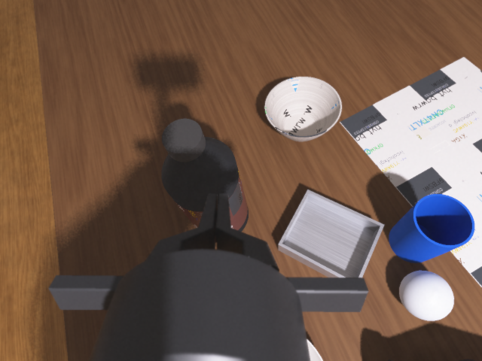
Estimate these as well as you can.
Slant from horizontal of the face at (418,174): 0 deg
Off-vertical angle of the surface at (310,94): 27 deg
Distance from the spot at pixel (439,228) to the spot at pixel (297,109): 8.7 inches
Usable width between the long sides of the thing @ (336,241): 2.6 inches
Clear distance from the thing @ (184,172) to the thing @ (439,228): 6.2 inches
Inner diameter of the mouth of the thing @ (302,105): 3.5 inches
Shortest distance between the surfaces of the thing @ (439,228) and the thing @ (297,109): 4.8 inches
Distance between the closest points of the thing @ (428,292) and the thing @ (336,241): 1.4 inches
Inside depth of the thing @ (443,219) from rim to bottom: 2.8 inches
